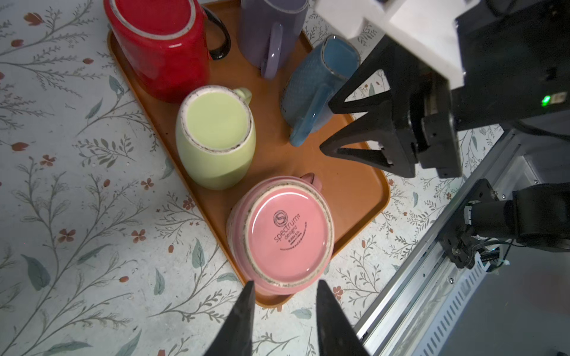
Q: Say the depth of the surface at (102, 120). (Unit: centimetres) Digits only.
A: 22.9
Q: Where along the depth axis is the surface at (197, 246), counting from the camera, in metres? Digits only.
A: 0.238
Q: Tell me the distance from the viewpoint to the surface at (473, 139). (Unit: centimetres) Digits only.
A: 45.6
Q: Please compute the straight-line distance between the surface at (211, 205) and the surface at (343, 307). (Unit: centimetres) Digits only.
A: 22.7
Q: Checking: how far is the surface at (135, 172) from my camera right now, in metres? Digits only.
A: 0.231
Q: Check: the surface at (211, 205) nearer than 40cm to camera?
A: Yes
